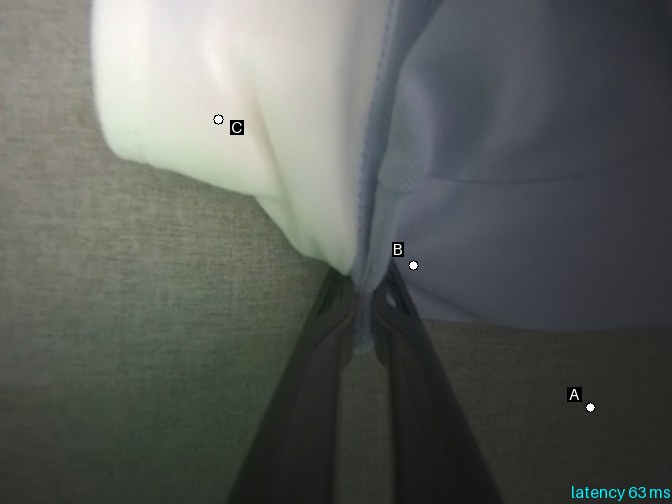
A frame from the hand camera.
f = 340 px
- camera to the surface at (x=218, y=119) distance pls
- 81 mm
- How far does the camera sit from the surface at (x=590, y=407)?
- 113 mm
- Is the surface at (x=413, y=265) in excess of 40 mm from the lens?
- yep
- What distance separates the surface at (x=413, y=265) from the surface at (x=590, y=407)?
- 84 mm
